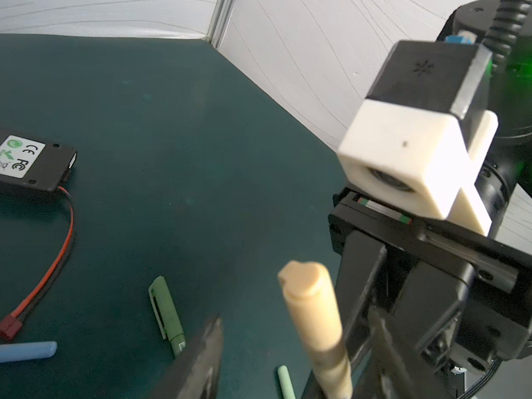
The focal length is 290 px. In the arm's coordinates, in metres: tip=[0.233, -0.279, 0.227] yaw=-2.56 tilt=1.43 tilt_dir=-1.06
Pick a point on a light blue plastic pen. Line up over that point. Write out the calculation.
Light blue plastic pen: pixel (26, 352)
Where the gripper would land: (291, 331)
Gap right in the picture ≈ -0.111 m
Gap up in the picture ≈ 0.053 m, after correcting for the viewing angle (in raw pixels, the point is below the landing spot)
Picture right, in the arm's axes = (cos(yaw), sin(yaw)) = (cos(-2.56), sin(-2.56)) = (-0.836, -0.549)
Picture up, in the arm's axes = (-sin(yaw), cos(yaw)) = (0.549, -0.836)
Move = gap right · picture right + gap up · picture up = -0.111 · (-0.836, -0.549) + 0.053 · (0.549, -0.836) = (0.122, 0.017) m
Goal = tip + move = (0.233, -0.279) + (0.122, 0.017) = (0.355, -0.262) m
Distance to move = √(0.122² + 0.017²) = 0.123 m
Lined up before the move (within 0.02 m)? 0.123 ≥ 0.02, so no
